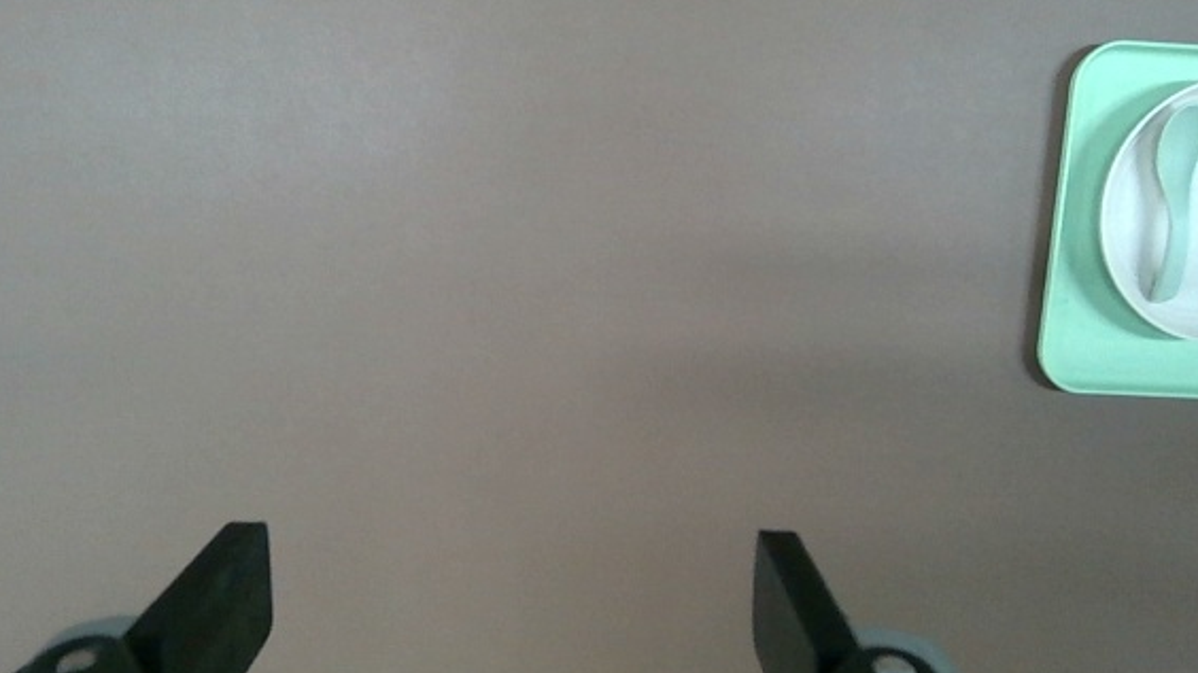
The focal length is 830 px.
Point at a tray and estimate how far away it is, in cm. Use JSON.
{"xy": [1099, 351], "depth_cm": 63.1}
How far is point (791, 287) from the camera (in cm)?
62.4
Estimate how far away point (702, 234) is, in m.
0.62
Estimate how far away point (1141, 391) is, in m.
0.64
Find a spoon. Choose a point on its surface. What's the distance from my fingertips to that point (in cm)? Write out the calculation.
Where the fingertips would meet: at (513, 577), depth ~ 16.4 cm
Spoon: at (1184, 134), depth ~ 59.5 cm
Forward = object depth - fingertip depth = 59.5 - 16.4 = 43.1 cm
Right of the fingertips ~ 46.2 cm
Down from the fingertips ~ -15.8 cm
Straight-line distance = sqrt(forward**2 + right**2 + down**2) = sqrt(43.1**2 + 46.2**2 + (-15.8)**2) = 65.1 cm
